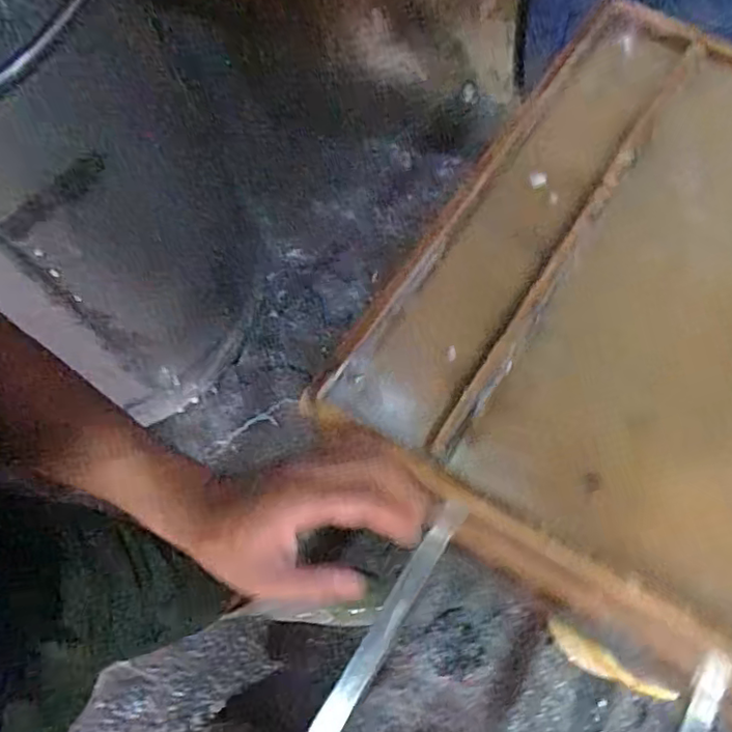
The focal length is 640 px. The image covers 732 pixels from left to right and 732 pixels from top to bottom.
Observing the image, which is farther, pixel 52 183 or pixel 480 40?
pixel 480 40

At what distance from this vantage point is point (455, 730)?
113.0cm

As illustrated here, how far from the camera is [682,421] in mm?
492

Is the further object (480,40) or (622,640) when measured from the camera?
(480,40)

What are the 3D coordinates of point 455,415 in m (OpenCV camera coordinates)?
(0.075, 0.041, 0.501)

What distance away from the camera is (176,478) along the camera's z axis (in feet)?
1.352

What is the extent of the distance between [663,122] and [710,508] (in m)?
0.369

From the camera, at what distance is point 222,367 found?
1.461 metres

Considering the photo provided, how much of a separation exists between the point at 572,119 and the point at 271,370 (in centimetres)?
101.3

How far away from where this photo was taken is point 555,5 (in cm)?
143.8

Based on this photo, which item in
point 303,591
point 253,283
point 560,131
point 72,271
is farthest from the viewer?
point 253,283

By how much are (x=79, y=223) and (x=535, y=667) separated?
1075 mm

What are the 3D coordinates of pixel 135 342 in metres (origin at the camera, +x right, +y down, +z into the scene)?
(-0.391, -0.032, 1.235)

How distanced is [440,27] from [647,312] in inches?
54.28

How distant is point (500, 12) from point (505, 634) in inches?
55.39

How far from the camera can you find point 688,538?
45.4 cm

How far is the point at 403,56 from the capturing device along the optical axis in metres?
1.745

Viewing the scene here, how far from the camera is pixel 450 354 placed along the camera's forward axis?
521mm

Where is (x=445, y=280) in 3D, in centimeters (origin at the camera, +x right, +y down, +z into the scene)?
(7.4, -7.2, 56.0)

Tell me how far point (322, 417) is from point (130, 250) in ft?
2.379

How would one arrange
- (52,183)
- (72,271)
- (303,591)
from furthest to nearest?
(72,271), (52,183), (303,591)

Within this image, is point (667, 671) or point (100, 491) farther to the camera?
point (667, 671)

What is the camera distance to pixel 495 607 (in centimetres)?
120.5
